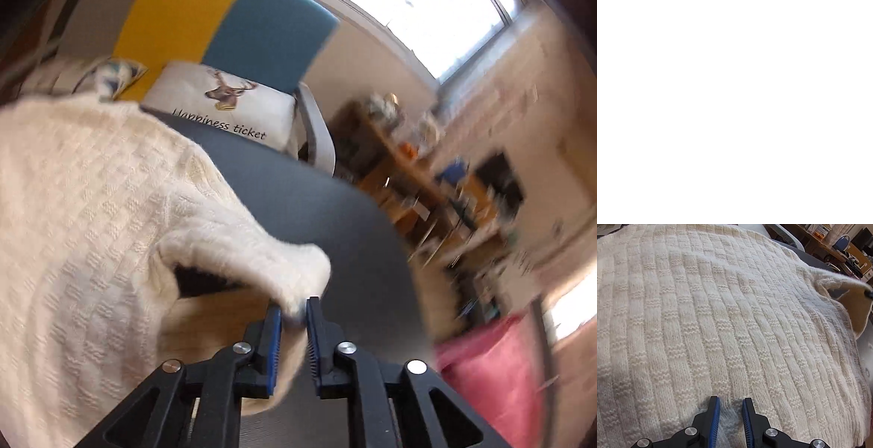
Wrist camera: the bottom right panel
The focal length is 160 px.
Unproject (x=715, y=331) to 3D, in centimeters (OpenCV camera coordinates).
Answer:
(-2.0, -0.4, 15.8)

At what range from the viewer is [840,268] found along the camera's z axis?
1293mm

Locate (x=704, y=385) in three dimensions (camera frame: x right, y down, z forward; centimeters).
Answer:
(-2.6, 4.3, 13.0)

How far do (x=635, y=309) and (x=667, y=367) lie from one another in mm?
69

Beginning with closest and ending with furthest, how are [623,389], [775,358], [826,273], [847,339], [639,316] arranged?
[623,389], [639,316], [775,358], [847,339], [826,273]

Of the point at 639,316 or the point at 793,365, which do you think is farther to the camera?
the point at 793,365

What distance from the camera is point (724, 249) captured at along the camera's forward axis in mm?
252

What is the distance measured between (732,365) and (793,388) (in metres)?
0.076

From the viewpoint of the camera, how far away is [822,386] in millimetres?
184

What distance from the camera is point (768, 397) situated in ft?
0.478

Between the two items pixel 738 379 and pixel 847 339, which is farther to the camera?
pixel 847 339

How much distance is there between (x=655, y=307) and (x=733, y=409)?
126 millimetres

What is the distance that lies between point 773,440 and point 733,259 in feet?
0.836

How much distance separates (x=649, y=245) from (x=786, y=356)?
26.2cm

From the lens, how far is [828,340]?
236mm

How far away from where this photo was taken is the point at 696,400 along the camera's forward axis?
0.121m

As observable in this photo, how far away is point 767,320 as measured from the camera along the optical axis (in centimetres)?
19.6

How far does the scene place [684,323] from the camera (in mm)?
147

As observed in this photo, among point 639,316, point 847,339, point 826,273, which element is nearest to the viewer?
point 639,316

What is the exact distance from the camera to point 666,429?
0.325 ft

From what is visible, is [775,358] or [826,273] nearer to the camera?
[775,358]

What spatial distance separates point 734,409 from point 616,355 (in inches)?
4.62

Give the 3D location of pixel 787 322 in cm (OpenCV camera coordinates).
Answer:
(7.3, -2.0, 21.0)
